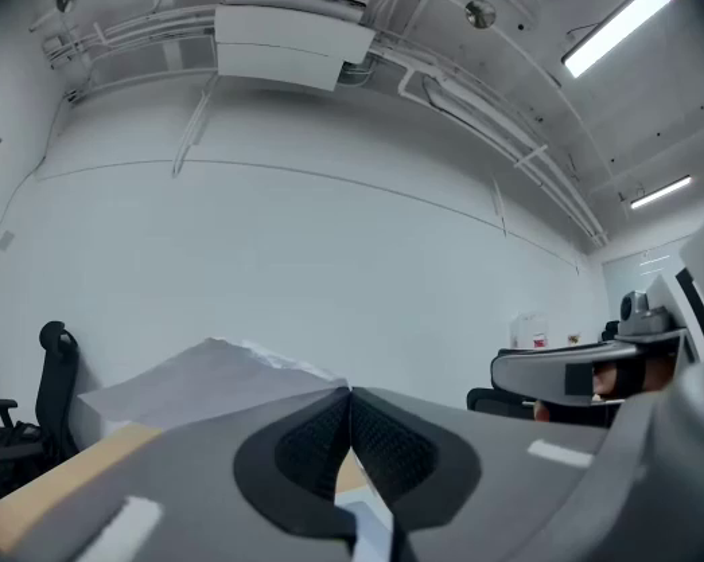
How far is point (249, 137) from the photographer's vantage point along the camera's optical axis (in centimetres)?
108.3

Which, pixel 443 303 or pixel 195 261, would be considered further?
pixel 443 303

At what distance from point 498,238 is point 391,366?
1623mm

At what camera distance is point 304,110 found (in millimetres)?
1290

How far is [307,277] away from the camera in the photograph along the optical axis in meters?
1.006

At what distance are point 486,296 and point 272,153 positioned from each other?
1835 mm

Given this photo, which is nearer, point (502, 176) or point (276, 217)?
point (276, 217)

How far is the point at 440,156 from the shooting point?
168.9 centimetres

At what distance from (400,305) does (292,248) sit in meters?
0.676

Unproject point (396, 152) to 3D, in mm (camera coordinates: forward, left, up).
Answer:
(1474, -356, 1041)

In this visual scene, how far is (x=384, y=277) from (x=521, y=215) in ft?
7.374

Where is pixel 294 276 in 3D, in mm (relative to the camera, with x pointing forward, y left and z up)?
(984, 287, 25)

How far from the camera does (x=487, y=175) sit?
1.957 meters

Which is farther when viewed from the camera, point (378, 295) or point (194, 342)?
point (378, 295)

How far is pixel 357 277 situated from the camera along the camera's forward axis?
109.6cm

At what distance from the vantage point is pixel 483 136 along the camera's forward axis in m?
1.384

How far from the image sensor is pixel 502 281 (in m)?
1.563
